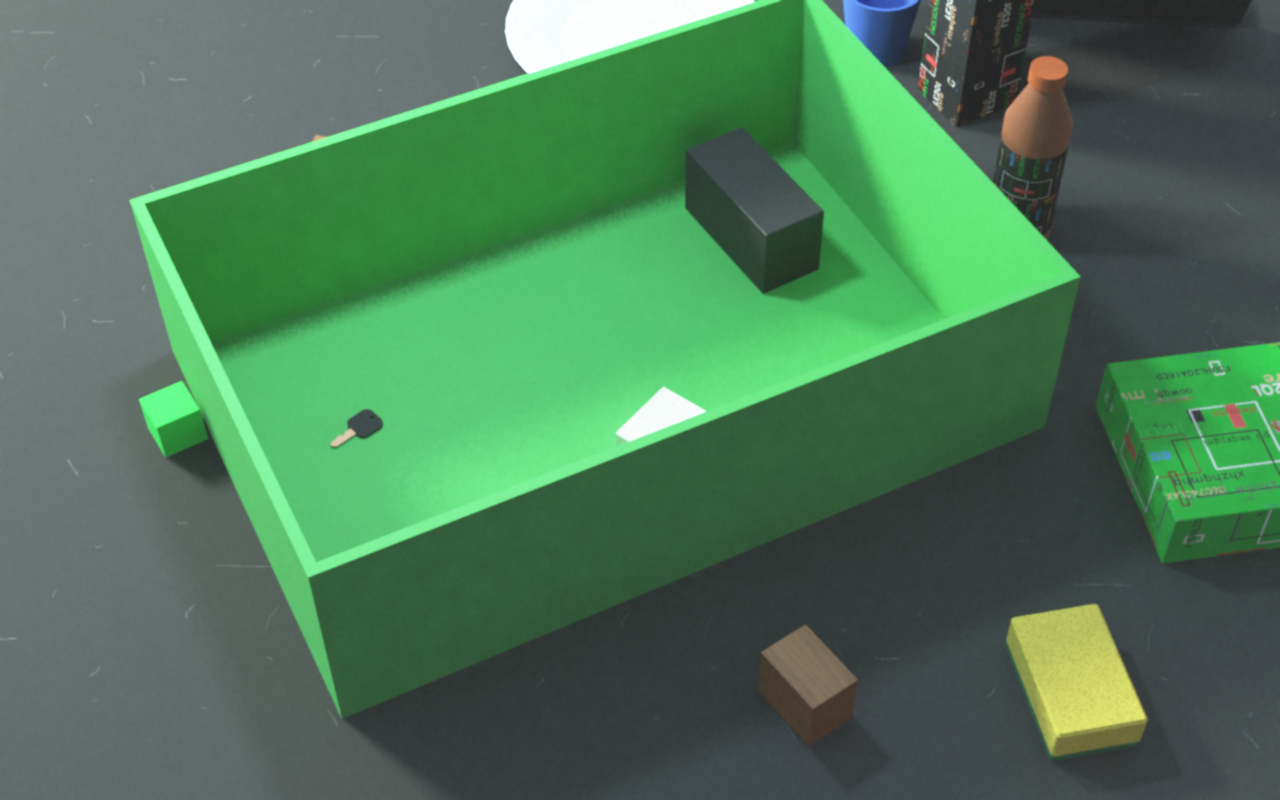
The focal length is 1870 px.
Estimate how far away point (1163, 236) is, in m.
1.65
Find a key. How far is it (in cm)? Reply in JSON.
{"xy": [360, 427], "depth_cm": 149.7}
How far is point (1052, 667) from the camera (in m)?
1.31
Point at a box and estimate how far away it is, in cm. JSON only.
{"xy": [753, 210], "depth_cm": 156.4}
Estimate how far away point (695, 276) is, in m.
1.61
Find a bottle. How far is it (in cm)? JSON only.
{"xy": [1036, 144], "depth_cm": 154.1}
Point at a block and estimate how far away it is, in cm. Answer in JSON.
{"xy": [173, 419], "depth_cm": 146.4}
